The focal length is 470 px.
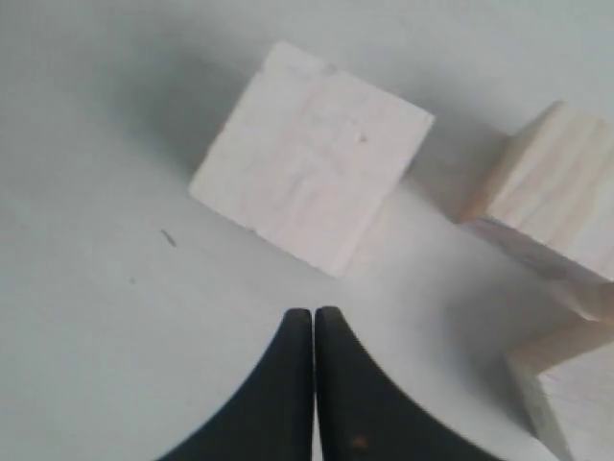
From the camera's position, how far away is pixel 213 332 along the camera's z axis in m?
0.278

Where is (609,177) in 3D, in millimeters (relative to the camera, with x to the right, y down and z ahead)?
(130, -15, 203)

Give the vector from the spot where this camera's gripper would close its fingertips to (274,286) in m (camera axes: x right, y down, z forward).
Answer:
(-0.019, 0.010, 0.156)

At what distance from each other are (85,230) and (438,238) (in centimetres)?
21.3

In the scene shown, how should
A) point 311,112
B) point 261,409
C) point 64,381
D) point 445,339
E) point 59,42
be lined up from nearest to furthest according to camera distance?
point 261,409 < point 311,112 < point 445,339 < point 64,381 < point 59,42

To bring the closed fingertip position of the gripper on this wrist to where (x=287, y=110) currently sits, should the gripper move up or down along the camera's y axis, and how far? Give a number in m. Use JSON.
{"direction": "up", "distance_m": 0.078}

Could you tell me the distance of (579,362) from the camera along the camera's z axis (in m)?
0.207

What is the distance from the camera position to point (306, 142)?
202 mm

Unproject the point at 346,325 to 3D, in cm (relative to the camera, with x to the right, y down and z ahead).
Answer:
(0.9, 2.5, 10.6)

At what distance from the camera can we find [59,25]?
0.315 metres

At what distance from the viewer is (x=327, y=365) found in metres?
0.089

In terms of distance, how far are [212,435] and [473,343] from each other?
224 millimetres

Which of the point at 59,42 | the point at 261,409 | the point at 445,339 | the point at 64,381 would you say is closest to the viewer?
the point at 261,409

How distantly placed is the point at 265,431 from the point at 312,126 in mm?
152

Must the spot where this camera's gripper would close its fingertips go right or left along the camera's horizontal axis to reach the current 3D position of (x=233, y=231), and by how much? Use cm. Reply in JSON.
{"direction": "left", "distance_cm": 4.5}

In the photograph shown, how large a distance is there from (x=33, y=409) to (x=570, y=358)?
11.56 inches

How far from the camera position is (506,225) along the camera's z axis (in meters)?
0.207

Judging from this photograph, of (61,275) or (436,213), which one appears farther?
(61,275)

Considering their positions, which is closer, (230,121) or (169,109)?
(230,121)

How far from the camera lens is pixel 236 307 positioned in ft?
0.911

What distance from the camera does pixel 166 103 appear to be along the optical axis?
29.9 centimetres

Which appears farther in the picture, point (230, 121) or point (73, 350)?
point (73, 350)

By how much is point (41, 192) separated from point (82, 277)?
0.200 feet

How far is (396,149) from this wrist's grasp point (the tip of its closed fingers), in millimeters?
106

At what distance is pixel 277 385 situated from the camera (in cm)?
8.2

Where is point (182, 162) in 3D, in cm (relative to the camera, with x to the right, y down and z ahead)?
(-7.6, -3.0, 29.3)

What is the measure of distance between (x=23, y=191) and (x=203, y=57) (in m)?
0.142
